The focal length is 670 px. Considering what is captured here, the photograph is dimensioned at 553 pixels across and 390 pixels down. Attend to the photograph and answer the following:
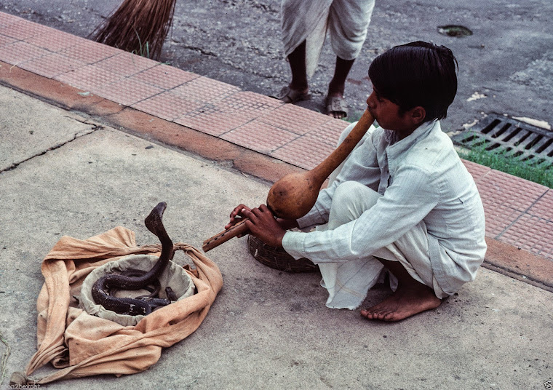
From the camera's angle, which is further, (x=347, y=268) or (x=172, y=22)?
(x=172, y=22)

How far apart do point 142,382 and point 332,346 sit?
0.64 meters

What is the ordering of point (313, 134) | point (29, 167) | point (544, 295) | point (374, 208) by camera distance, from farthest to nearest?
point (313, 134), point (29, 167), point (544, 295), point (374, 208)

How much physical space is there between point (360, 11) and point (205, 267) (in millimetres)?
2154

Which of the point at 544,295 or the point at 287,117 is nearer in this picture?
the point at 544,295

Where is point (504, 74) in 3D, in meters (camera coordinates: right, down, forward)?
(1.68, -0.89, 4.93)

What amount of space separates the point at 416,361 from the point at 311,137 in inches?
66.9

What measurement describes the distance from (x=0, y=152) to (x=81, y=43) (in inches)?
61.3

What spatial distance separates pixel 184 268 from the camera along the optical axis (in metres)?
2.53

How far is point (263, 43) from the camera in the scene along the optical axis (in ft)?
17.1

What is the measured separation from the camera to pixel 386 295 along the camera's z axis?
2.55m

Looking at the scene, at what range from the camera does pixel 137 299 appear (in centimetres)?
231

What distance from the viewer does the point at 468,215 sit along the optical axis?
2.27 m

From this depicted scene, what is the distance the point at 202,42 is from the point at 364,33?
60.4 inches

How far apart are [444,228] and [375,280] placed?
13.3 inches

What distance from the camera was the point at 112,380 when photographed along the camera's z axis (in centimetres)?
207

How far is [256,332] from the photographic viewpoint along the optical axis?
2.32 m

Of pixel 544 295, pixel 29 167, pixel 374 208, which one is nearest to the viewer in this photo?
pixel 374 208

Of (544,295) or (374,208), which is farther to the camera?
(544,295)

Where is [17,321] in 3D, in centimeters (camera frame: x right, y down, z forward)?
(-87, 43, 225)

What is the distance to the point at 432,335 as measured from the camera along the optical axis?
2.36 m

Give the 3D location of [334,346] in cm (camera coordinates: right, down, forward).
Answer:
(20, 52, 228)

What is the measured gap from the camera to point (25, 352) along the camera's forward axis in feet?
6.97
